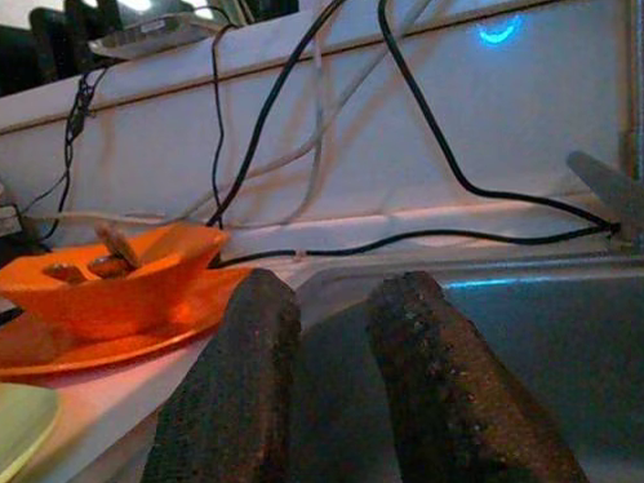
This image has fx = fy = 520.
From where this photo was taken, how far away is the spot at pixel (254, 62)? Measure in millimetres. 514 mm
Judging from the image, how far is the spot at pixel (62, 313) from the spot at pixel (208, 460)? Measure in millimetres. 341 mm
The spot at pixel (4, 127) vs the spot at pixel (62, 313): is the first one nearer the camera? no
Which is farther away in this picture, the spot at pixel (407, 29) or the spot at pixel (103, 439)? the spot at pixel (407, 29)
How far is the spot at pixel (207, 51) located from the spot at pixel (103, 439)? Measure in millimetres. 397 mm
Say which is nearer to the lens: the spot at pixel (207, 51) or the spot at pixel (208, 460). the spot at pixel (208, 460)
So how far is the spot at pixel (407, 29) from the spot at pixel (4, 127)? Measure in millimetres. 533 mm
